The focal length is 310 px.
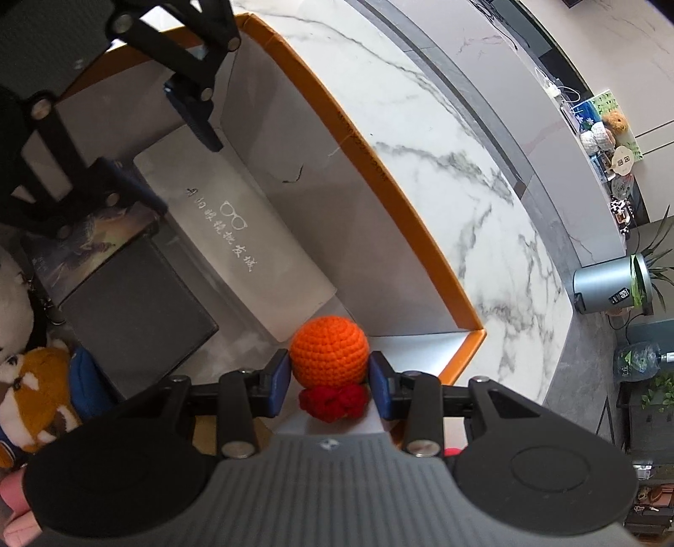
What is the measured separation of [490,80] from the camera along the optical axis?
1115mm

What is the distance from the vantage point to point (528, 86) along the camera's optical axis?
100.7 centimetres

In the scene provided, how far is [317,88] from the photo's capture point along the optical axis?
0.128 m

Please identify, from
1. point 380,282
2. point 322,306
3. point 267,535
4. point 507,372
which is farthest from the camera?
point 507,372

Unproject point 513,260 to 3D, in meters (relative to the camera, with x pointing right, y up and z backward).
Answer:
(0.232, 0.030, -0.356)

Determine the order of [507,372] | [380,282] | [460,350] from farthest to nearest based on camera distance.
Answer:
1. [507,372]
2. [380,282]
3. [460,350]

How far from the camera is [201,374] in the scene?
0.187 metres

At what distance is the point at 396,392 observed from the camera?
91 millimetres

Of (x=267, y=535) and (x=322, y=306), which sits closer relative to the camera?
(x=267, y=535)

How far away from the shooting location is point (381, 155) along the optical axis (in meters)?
0.289

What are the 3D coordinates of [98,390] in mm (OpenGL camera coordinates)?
(-126, -57, -128)

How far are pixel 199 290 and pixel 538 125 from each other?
5.161ft

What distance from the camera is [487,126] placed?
116.1cm

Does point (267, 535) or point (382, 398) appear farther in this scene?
point (382, 398)

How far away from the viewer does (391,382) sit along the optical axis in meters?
0.096

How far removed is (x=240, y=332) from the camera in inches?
7.99

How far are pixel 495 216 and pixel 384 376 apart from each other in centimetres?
33.7

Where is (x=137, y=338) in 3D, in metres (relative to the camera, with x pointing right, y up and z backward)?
(-0.106, -0.030, -0.146)

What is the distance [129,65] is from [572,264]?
1.827 meters

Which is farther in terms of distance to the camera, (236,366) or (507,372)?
(507,372)

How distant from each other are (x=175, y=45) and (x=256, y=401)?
0.138 metres

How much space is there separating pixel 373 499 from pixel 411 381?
0.055 meters

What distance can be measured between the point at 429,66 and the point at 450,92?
15.4cm
